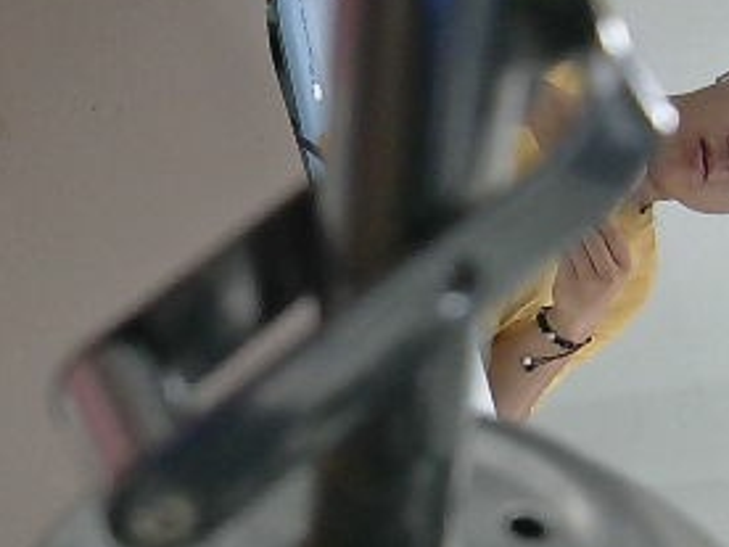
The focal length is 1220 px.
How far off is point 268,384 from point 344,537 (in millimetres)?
21

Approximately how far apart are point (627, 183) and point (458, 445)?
3.2cm

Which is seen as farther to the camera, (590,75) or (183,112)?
(183,112)

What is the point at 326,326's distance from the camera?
124 millimetres

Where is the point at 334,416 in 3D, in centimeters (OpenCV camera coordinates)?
(-0.3, 1.4, 12.4)

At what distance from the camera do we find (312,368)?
0.124 m

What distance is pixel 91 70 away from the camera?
0.480 m

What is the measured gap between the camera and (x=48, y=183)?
43.3 cm

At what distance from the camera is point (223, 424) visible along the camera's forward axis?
124mm

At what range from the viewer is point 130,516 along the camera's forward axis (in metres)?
0.125

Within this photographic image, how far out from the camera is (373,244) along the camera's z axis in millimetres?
125

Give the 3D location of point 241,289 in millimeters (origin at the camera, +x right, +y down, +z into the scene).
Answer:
(-14, 2, 139)

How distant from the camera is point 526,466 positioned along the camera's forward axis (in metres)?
0.157

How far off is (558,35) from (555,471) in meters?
0.058

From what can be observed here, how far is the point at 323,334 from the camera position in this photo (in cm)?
12.4

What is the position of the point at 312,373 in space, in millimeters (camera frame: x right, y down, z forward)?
(-5, 10, 124)

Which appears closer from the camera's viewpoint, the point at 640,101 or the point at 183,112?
the point at 640,101

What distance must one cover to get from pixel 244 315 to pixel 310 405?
0.82 inches

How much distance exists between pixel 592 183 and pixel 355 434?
1.37 inches

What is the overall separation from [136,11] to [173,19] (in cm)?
3.7
